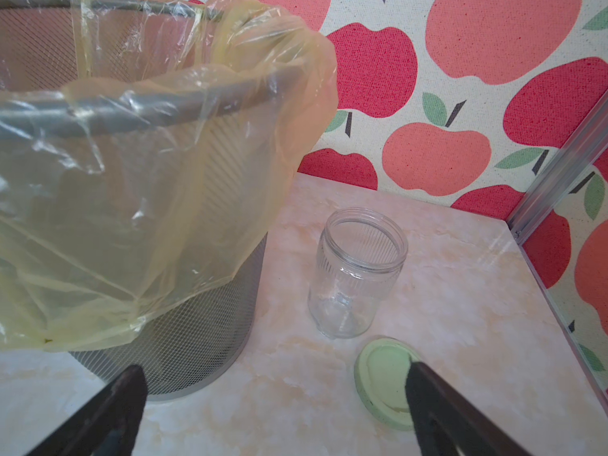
> Lateral shift needed to align the end effector with the green lid at (385, 359), in centimetres?
Right: 12.3 cm
> What advance is still needed to bring the fingertips level with the green lid at (385, 359), in centimetres?
Approximately 14.6 cm
